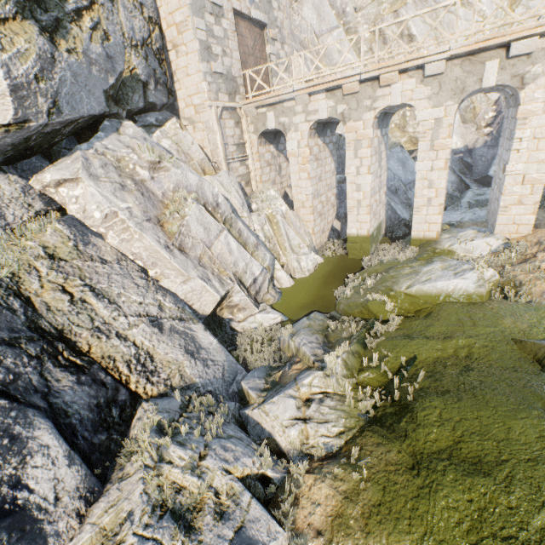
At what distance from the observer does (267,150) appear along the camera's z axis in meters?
15.8

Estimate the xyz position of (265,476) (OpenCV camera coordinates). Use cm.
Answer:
(-15, 409, 546)

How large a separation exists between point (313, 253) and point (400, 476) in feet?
36.1

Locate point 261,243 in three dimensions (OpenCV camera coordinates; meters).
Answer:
(-0.51, -1.26, 12.02)

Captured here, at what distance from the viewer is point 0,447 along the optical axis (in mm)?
4035

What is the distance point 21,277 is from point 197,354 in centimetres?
450

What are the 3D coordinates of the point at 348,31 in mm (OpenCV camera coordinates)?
(6354, -20127, 22719)

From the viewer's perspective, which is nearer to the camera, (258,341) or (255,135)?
(258,341)

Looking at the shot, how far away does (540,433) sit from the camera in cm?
454

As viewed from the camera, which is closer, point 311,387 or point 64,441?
point 64,441

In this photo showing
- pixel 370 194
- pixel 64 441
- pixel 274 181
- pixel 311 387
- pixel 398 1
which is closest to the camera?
pixel 64 441

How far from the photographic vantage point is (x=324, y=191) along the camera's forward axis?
1591 cm

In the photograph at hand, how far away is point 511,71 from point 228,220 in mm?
10835

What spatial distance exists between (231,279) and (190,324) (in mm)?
2445

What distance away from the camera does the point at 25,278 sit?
20.1 feet

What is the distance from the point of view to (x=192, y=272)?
8.85 metres

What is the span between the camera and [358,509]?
4.66m

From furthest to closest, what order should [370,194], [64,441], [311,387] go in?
[370,194] > [311,387] > [64,441]

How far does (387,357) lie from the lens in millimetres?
7152

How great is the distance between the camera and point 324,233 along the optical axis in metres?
16.5

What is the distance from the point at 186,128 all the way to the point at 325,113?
6.83 m

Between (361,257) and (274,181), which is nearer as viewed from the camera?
(361,257)

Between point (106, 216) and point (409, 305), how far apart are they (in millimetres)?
9568
